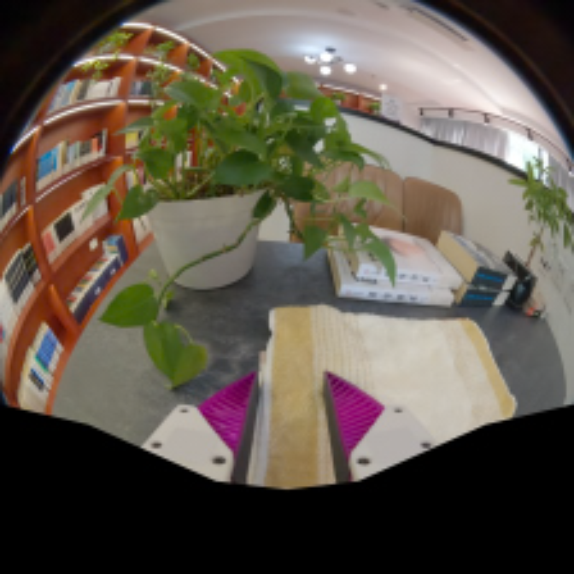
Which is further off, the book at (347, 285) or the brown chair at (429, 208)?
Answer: The brown chair
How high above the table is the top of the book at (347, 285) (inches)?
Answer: Approx. 1.0 inches
